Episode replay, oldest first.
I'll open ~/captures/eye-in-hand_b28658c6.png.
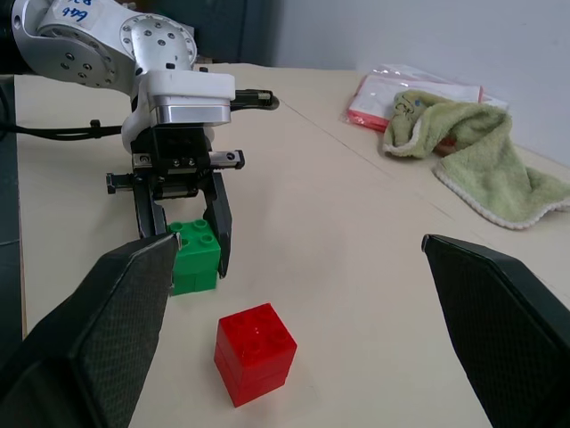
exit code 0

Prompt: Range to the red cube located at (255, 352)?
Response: 16.8 cm.

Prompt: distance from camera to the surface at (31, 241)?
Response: 24.9 cm.

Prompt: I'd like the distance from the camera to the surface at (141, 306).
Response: 7.5 cm.

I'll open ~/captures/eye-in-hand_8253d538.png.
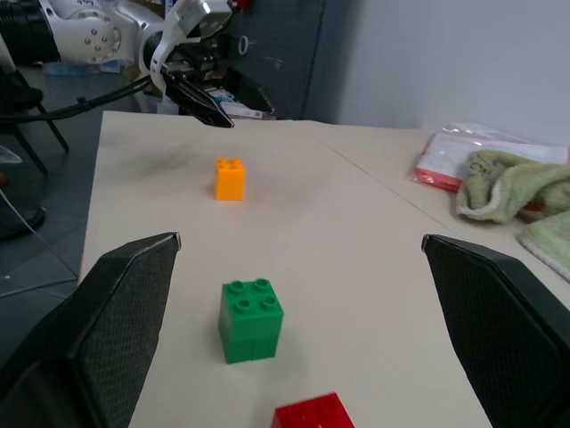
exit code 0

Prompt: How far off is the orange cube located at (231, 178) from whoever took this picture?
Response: 37.8 cm.

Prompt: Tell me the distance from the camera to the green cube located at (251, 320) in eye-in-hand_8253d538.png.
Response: 19.5 cm.

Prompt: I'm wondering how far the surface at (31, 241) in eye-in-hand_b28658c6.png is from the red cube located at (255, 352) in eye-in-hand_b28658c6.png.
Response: 19.2 cm.

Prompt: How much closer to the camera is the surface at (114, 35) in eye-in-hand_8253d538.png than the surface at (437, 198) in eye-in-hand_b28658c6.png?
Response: 9.3 cm.

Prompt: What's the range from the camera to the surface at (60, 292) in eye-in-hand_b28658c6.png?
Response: 22.0 cm.

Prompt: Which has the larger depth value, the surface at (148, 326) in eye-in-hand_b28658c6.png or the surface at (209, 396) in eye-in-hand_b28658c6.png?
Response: The surface at (209, 396) in eye-in-hand_b28658c6.png.

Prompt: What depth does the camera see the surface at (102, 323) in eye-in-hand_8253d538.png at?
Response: 5.9 cm.

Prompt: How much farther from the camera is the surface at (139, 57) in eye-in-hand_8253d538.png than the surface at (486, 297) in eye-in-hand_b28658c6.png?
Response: 28.4 cm.

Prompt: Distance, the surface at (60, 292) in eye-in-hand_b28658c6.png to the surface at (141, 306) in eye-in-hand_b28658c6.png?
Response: 18.5 cm.

